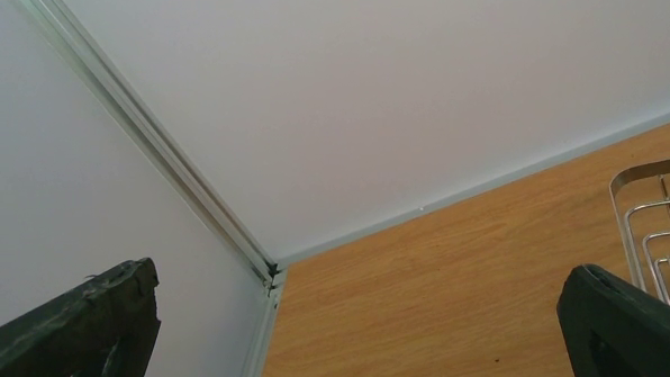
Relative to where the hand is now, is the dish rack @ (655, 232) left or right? right
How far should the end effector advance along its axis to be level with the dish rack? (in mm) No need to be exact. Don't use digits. two hundred fifty-nine millimetres
